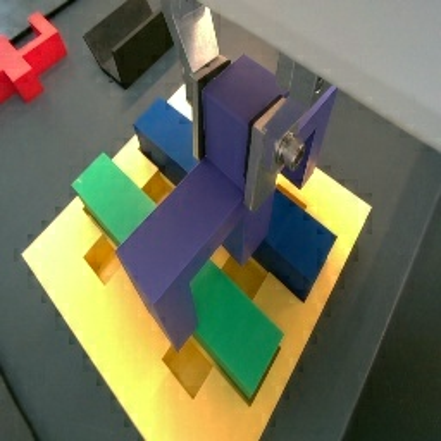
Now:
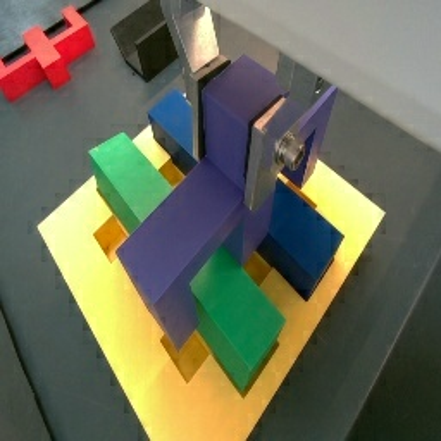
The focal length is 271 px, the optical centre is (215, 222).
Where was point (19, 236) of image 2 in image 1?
[0, 264]
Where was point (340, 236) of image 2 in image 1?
[333, 237]
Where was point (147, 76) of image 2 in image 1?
[125, 83]
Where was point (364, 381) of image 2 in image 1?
[360, 370]
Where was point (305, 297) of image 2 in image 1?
[302, 298]
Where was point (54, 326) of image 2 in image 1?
[46, 355]
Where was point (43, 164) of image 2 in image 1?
[21, 184]
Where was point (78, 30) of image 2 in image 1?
[48, 38]
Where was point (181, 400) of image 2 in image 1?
[189, 417]
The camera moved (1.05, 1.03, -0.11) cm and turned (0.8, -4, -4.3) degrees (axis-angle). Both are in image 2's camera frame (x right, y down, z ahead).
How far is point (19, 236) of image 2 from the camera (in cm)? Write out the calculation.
Same point in image 1: (0, 264)
Lens distortion: small, but non-square pixels can throw off triangulation
Depth by eye ~ 32.1 cm
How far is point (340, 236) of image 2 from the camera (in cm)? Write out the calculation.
Same point in image 1: (333, 237)
Lens distortion: small
With the camera's turn undone = (333, 237) rotated by (-0.8, 4, 4.3) degrees = (355, 251)
Disparity in x = 355 - 340 = 15 px
Pixels from centre = 355 - 215 = 140 px
Depth = (focal length * move right - pixels from centre * move ahead) / disparity = (271 * 1.05 - 140 * (-0.11)) / 15 = (284.55 - (-15.4)) / 15 = 299.95 / 15 = 20.0 cm
